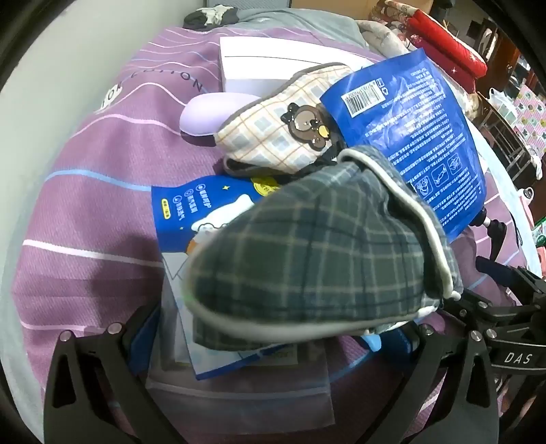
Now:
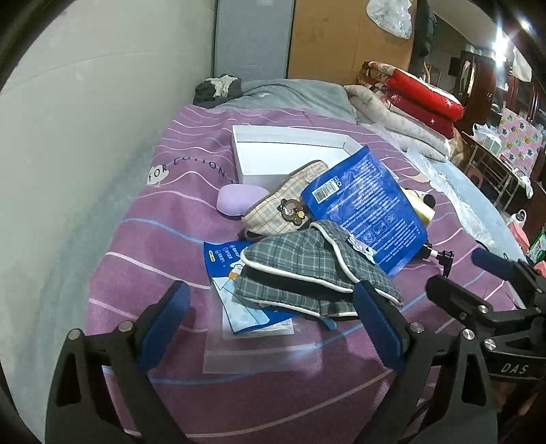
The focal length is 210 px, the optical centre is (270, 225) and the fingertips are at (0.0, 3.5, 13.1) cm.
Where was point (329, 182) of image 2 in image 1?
[370, 86]
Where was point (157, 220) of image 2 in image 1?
[88, 166]
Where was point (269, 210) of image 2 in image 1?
[265, 120]
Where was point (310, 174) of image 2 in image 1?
[334, 78]
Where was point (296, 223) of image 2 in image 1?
[316, 147]
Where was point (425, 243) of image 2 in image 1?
[482, 207]
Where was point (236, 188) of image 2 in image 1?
[214, 97]
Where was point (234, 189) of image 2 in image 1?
[211, 99]
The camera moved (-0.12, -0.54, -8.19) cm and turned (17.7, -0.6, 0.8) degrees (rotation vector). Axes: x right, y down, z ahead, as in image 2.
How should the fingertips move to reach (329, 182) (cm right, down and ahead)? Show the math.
Match in image 1: (370, 86)
Lens distortion: too large to triangulate
Depth ≈ 18.3 cm
Right of the camera ≈ 5.4 cm
Down from the camera ≈ -3.9 cm
From the fingertips = (right, down, depth) - fingertips = (5.4, -3.9, 18.3) - (0.0, 3.5, 13.1) = (5.4, -7.4, 5.2) cm
Would the fingertips close on that exact spot? no
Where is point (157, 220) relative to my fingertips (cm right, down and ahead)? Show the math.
Match in image 1: (88, 166)
Lens distortion: too large to triangulate
Depth ≈ 17.0 cm
Right of the camera ≈ -10.1 cm
Down from the camera ≈ -0.5 cm
From the fingertips = (right, down, depth) - fingertips = (-10.1, -0.5, 17.0) - (0.0, 3.5, 13.1) = (-10.1, -4.0, 3.9) cm
Would the fingertips close on that exact spot? no
